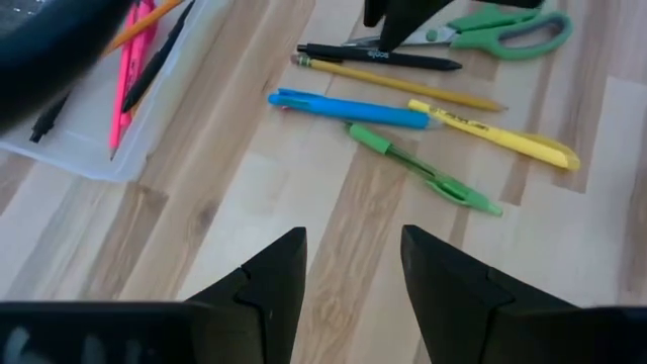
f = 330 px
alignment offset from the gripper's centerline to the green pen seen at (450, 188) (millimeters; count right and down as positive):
[85, 32]
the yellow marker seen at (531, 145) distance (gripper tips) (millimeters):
215
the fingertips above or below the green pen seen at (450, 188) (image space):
below
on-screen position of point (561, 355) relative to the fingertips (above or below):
below
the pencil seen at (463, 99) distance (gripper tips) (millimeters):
216
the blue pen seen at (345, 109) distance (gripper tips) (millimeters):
181
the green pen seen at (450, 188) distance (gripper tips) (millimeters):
165
